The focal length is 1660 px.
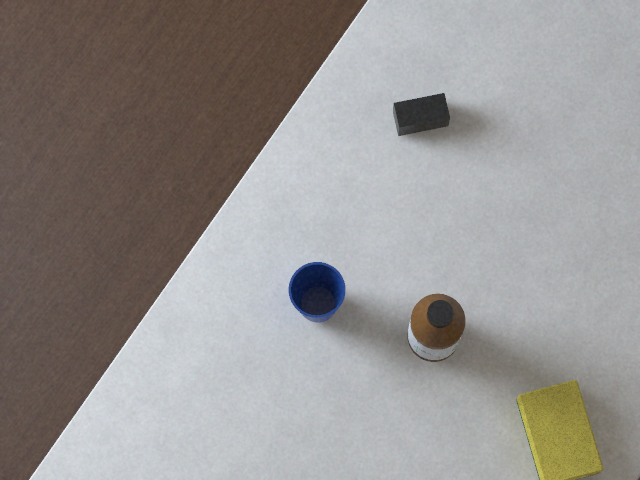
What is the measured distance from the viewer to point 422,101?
6.739ft

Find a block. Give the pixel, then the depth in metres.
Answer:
[421, 114], 2.050 metres

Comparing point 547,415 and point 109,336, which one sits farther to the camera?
point 109,336

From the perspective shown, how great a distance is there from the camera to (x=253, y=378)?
6.604ft

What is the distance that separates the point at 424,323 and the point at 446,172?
0.250 metres

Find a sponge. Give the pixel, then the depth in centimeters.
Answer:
(559, 432), 196.1 centimeters

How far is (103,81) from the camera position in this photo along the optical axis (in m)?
2.789

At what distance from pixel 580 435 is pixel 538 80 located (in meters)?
0.453

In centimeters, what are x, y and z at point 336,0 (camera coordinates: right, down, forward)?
(2.8, -40.5, 281.7)

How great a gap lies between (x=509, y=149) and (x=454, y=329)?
0.288 meters

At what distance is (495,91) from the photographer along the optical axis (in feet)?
6.868

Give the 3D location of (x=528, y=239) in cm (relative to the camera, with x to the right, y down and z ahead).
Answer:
(25.7, -0.1, 204.8)

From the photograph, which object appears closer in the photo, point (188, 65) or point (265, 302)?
point (265, 302)

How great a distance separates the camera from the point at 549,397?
77.59 inches

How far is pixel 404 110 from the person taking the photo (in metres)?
2.052

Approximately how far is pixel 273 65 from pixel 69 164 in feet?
1.240

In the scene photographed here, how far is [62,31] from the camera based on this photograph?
2811 mm

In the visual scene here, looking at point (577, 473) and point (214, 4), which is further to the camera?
point (214, 4)

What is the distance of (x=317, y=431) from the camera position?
199.7 cm
